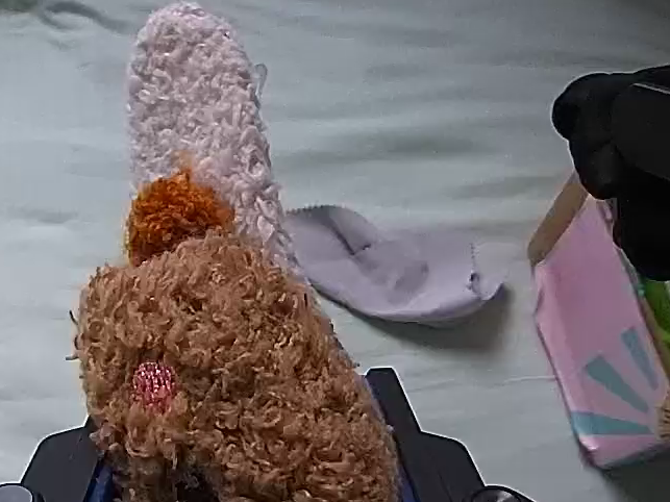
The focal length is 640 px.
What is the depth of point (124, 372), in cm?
8.3
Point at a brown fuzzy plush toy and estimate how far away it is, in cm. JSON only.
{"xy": [245, 441], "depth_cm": 7.6}
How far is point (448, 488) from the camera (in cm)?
8.0
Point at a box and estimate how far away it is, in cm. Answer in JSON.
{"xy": [627, 399], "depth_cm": 30.5}
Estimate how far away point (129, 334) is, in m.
0.084
